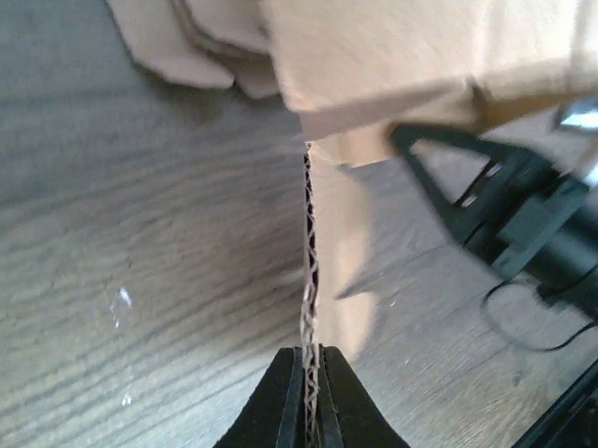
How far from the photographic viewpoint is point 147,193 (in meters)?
0.282

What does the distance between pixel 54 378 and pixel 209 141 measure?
0.187 m

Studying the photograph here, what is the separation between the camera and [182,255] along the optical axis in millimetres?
282

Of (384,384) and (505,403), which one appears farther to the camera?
(505,403)

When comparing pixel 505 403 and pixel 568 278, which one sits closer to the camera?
pixel 568 278

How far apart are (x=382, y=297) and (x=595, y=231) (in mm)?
171

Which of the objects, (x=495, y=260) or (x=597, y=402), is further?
(x=597, y=402)

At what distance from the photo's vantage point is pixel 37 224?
25.0 centimetres

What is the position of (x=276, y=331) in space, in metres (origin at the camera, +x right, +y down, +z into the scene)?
(-0.017, 0.080, 0.298)

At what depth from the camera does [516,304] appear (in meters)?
0.408

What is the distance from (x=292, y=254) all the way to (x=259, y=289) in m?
0.039

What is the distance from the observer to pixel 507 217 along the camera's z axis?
207 millimetres

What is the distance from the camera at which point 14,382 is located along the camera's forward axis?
0.228 meters

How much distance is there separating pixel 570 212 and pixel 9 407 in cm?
31.4

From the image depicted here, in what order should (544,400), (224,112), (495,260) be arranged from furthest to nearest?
1. (544,400)
2. (224,112)
3. (495,260)

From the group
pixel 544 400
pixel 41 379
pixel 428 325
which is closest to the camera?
pixel 41 379

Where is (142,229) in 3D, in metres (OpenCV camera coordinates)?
(-0.107, 0.003, 0.275)

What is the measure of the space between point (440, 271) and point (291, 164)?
0.568ft

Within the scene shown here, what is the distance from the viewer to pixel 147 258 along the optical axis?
272mm

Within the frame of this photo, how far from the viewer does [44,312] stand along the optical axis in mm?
241

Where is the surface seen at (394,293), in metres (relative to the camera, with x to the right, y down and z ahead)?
(0.083, 0.061, 0.348)

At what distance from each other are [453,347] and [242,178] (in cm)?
24.3

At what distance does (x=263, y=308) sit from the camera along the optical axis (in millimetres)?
297
